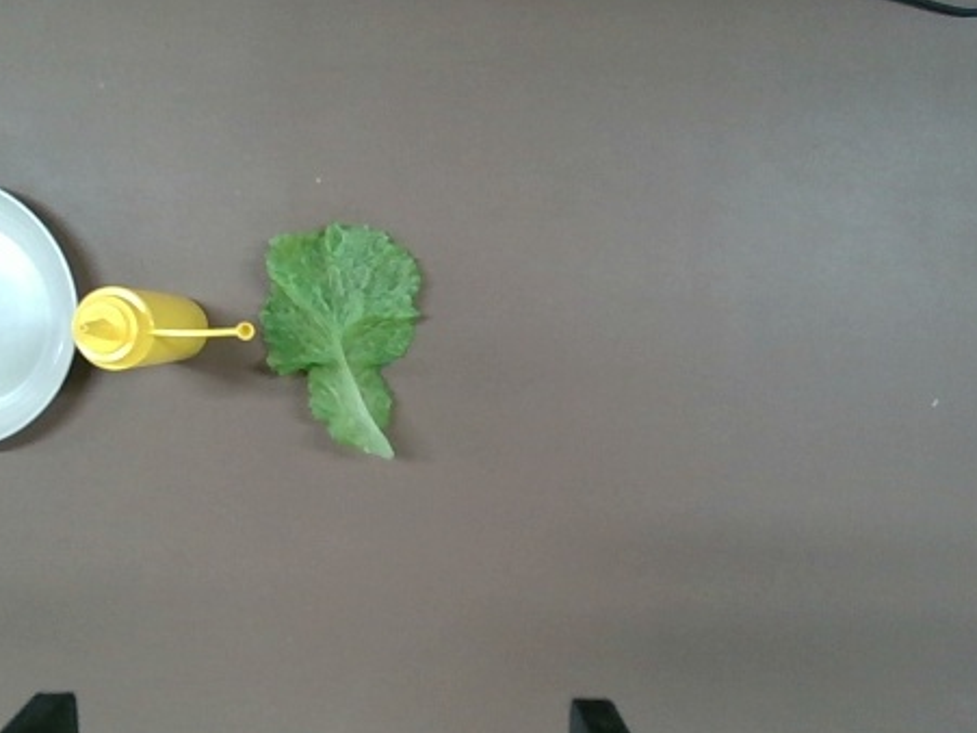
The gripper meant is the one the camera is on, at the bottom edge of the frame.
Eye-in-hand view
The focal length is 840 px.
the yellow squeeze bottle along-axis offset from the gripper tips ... 31.7cm
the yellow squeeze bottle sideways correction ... Left by 13.0cm
